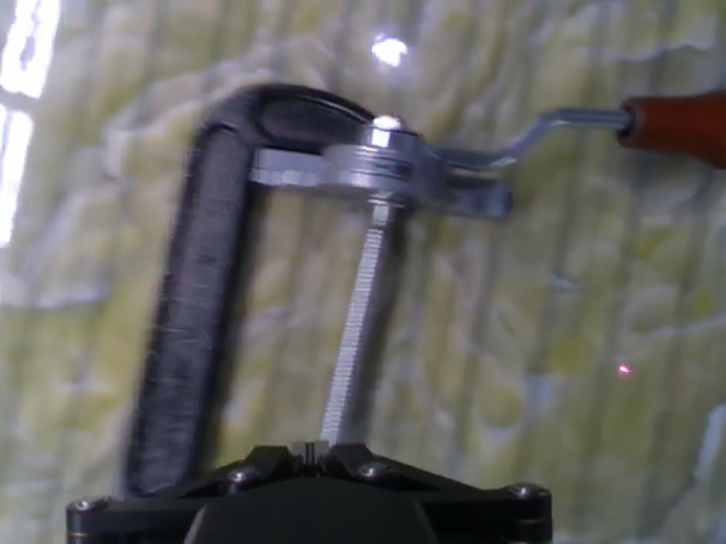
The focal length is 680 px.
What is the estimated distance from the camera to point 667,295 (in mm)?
432

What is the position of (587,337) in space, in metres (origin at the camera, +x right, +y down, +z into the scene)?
(0.137, 0.040, 0.429)

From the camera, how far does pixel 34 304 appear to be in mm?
417

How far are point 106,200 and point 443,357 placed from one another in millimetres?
233

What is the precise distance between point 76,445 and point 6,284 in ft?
0.358

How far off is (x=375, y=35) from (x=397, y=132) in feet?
0.344

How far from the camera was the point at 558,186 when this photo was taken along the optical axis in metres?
0.433

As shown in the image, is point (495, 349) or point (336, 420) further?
point (495, 349)

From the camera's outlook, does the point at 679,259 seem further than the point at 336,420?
Yes

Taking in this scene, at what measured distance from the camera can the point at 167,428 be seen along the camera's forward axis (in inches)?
15.85

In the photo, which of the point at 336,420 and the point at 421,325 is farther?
the point at 421,325

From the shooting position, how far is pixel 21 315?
1.368 ft

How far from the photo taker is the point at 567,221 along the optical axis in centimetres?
43.2

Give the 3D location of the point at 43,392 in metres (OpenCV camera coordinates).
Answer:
(-0.198, 0.075, 0.415)

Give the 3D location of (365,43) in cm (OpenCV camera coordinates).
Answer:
(0.1, -14.5, 43.3)

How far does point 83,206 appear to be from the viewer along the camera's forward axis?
0.422 metres

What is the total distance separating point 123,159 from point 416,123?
18.7 centimetres

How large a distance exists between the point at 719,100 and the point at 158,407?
368 mm

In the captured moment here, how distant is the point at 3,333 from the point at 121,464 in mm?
110

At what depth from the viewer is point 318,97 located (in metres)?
0.413

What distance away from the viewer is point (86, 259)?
420mm
